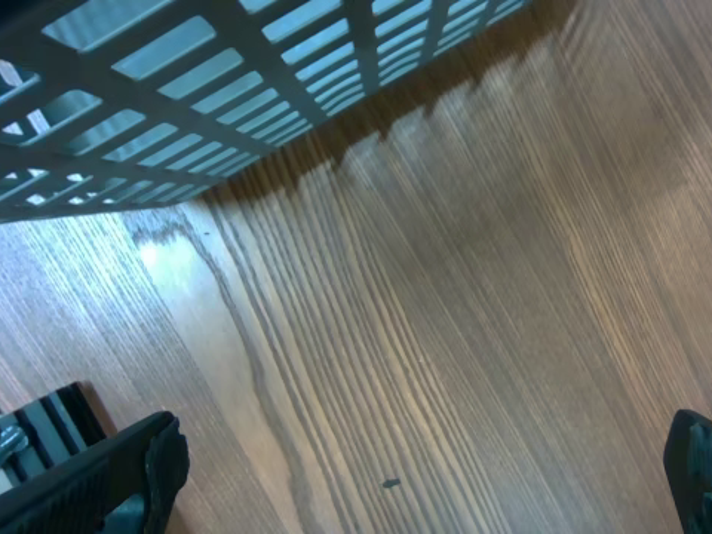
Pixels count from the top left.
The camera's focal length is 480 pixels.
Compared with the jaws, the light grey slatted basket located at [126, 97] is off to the left.
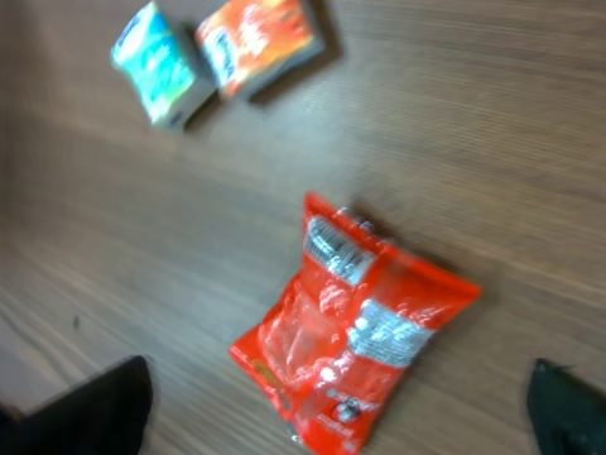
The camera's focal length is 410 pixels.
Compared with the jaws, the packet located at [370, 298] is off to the right.
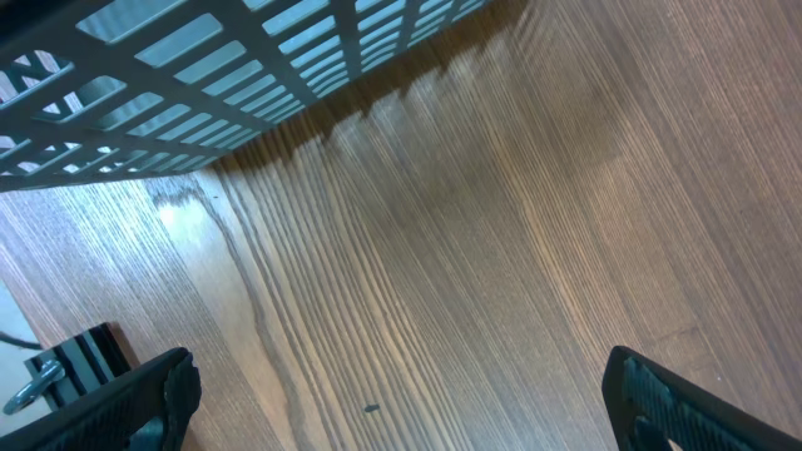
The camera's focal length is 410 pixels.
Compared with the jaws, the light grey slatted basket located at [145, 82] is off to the left.
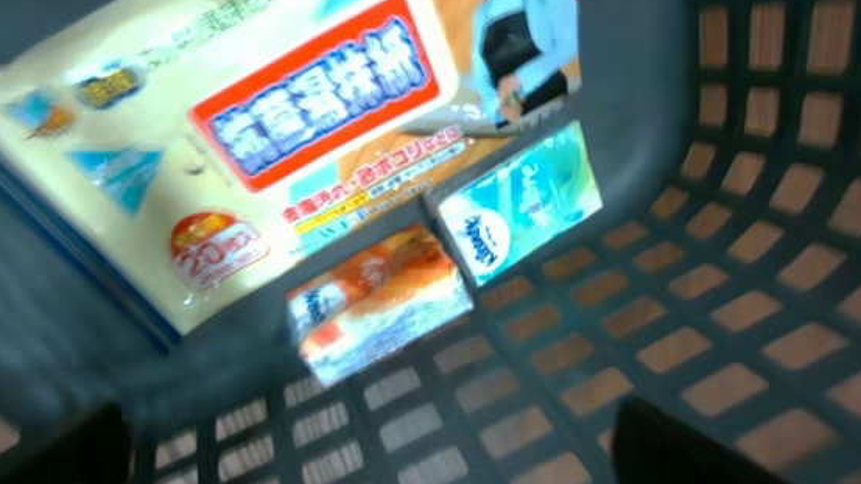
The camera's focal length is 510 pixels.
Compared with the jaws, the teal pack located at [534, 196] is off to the right.
